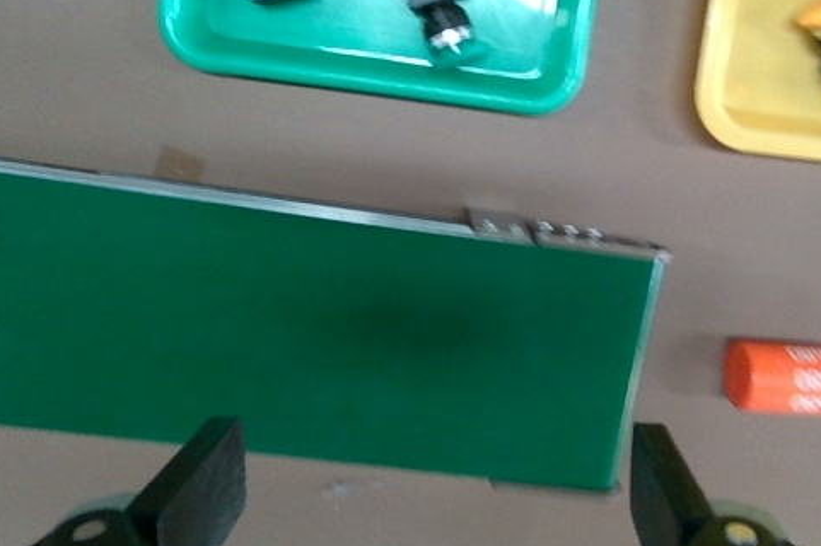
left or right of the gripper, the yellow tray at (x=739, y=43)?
Right
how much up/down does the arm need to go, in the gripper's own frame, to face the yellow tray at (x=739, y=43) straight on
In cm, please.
Up: 12.9 centimetres
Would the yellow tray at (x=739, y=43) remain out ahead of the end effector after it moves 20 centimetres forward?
Yes
